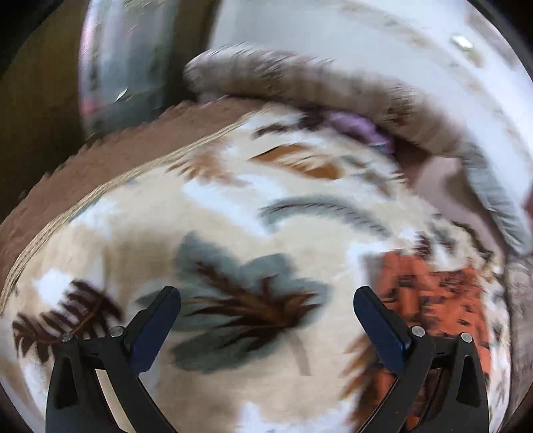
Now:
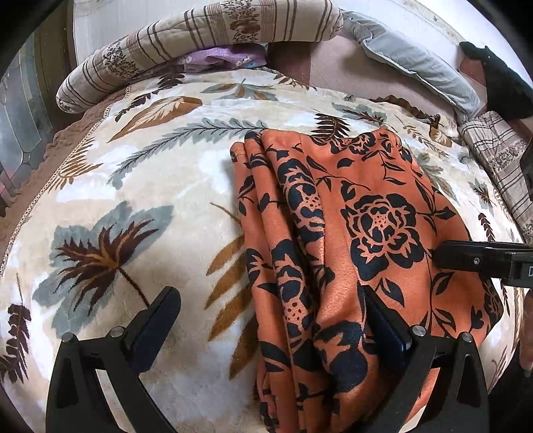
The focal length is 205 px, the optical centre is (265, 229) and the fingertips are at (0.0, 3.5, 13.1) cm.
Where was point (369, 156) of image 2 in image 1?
[457, 295]
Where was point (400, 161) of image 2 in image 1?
[473, 302]
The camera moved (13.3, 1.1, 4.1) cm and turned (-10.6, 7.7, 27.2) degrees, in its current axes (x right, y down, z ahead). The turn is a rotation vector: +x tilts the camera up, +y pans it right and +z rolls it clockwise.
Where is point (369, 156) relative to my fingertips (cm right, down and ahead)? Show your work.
In image 1: (457, 295)
Lens distortion: too large to triangulate
Estimated depth ≈ 18.0 cm
Right of the camera ≈ 10.6 cm
Down from the camera ≈ -7.5 cm
Offset = (right, down, depth) - fingertips = (10.6, -7.5, 18.0) - (0.0, 3.5, 13.1) = (10.6, -11.0, 4.9) cm
Between the fingers? no
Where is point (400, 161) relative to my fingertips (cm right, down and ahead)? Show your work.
In image 1: (473, 302)
Lens distortion: too large to triangulate
Estimated depth ≈ 17.6 cm
Right of the camera ≈ 14.5 cm
Down from the camera ≈ -7.3 cm
Offset = (right, down, depth) - fingertips = (14.5, -7.3, 17.6) - (0.0, 3.5, 13.1) = (14.5, -10.8, 4.5) cm
Between the fingers? no
